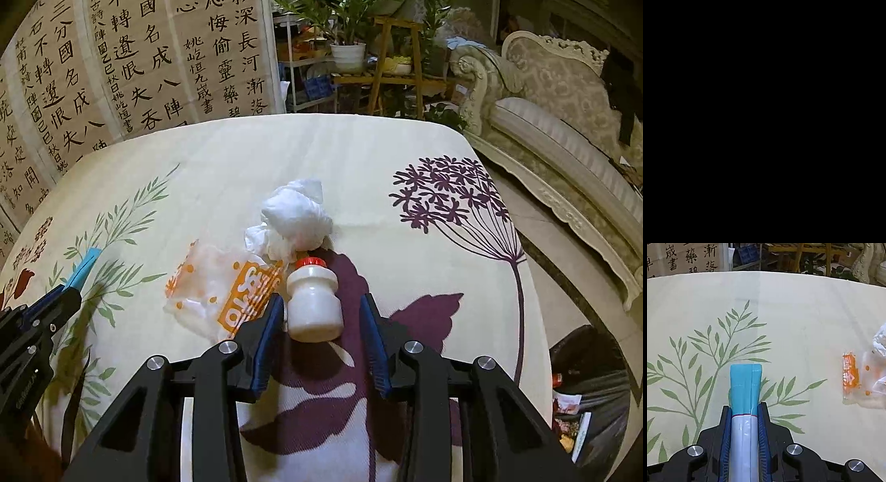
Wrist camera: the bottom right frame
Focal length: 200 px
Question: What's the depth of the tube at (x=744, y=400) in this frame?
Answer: It's about 0.123m away.

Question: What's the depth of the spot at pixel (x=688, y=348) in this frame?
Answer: It's about 0.190m away.

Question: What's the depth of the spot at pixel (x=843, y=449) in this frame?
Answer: It's about 0.130m away.

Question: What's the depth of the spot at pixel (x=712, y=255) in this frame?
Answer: It's about 0.835m away.

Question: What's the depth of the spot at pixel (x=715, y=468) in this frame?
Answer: It's about 0.069m away.

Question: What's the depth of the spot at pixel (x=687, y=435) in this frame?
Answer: It's about 0.128m away.

